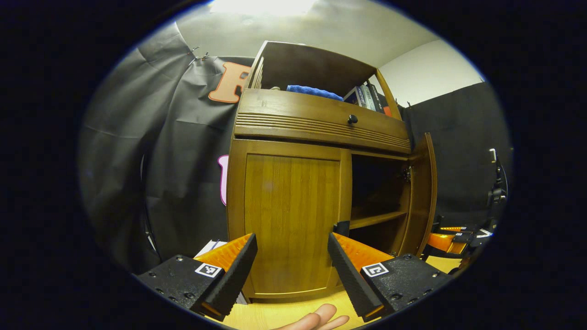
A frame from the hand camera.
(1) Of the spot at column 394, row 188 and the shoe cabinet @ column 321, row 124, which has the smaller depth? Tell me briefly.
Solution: the shoe cabinet @ column 321, row 124
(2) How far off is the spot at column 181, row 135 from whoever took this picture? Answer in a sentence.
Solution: Its depth is about 18.8 inches.
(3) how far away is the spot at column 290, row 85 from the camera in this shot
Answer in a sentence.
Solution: The depth is 14.5 inches.
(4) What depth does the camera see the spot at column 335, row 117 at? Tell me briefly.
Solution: Close to 13.4 inches.
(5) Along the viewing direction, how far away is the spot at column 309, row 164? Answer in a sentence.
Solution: That's 12.1 inches.
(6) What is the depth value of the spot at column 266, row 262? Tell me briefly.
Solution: Depth: 10.3 inches.
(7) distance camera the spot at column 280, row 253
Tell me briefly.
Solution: About 10.7 inches.
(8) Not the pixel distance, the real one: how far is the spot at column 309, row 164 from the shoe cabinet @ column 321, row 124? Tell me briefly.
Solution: Best guess: 4.5 inches.
